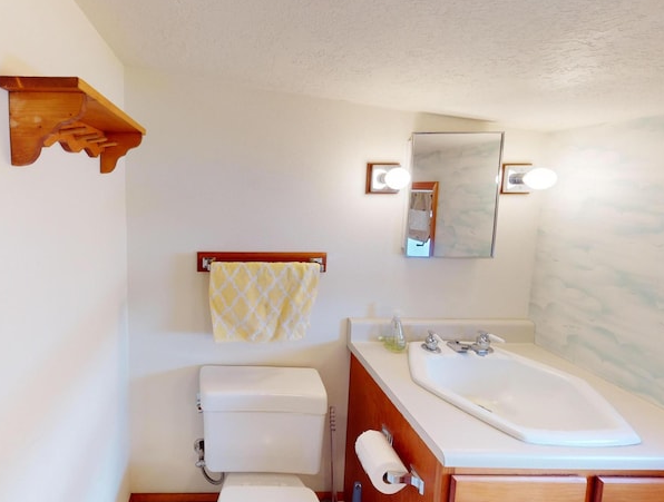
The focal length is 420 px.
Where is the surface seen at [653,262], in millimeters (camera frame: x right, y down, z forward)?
(1098, 38, 1447)

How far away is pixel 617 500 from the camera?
1.14 metres

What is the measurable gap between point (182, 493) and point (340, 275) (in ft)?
4.13

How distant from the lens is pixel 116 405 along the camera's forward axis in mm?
1669

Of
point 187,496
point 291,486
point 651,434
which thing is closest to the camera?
point 651,434

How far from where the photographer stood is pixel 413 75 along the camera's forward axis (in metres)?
1.42

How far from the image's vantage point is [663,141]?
144 centimetres

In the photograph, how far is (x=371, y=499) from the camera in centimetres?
165

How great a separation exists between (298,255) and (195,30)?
95 centimetres

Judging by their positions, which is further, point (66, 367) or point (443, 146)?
point (443, 146)

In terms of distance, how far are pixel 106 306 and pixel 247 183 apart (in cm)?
73

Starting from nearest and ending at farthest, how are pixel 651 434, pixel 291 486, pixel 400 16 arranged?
pixel 400 16 → pixel 651 434 → pixel 291 486

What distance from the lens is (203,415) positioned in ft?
5.77

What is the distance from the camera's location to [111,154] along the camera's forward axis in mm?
1288

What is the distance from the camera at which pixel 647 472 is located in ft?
3.80

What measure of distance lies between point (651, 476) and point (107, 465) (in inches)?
69.2

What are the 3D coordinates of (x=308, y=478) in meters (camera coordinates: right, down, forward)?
(-0.12, 1.10, 2.02)

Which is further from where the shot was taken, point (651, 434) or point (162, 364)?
point (162, 364)

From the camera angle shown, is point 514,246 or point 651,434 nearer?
point 651,434

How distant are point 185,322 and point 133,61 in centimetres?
107

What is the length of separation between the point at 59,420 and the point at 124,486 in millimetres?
932

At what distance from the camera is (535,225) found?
2.01m

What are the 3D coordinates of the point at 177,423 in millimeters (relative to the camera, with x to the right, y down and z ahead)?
(-700, 784, 1899)
